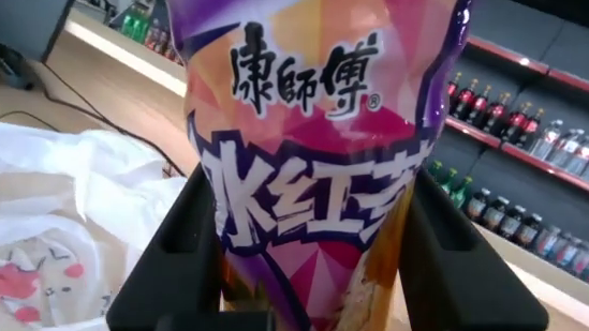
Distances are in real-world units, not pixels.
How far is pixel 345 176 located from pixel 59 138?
37.3cm

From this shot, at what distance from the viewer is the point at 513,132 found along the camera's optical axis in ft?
5.814

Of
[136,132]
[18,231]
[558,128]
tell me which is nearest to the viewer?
[18,231]

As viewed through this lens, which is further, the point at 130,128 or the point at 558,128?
the point at 558,128

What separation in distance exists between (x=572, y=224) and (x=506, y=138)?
0.593m

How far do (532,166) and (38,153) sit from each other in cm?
208.4

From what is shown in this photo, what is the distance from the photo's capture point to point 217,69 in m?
0.062

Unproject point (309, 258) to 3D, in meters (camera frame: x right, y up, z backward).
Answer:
(0.003, -0.020, -0.077)

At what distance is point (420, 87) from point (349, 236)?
0.033 m

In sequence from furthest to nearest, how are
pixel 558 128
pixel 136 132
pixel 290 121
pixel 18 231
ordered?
pixel 558 128, pixel 136 132, pixel 18 231, pixel 290 121

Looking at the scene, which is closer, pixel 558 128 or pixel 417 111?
pixel 417 111

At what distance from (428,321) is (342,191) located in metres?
0.039

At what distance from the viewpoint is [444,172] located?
77.15 inches

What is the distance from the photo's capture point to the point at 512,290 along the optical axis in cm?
7.1

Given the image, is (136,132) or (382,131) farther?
(136,132)

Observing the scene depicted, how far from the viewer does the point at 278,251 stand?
0.250 ft

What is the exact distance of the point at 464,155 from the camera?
6.598 ft

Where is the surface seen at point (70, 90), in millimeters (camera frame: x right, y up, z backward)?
(-434, 146, -657)

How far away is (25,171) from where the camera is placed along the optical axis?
33.8cm

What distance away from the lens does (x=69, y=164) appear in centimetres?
33.7

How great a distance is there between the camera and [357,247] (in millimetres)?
78

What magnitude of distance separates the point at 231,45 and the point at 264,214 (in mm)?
34

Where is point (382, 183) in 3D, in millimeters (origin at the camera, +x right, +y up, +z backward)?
(18, -4, -70)
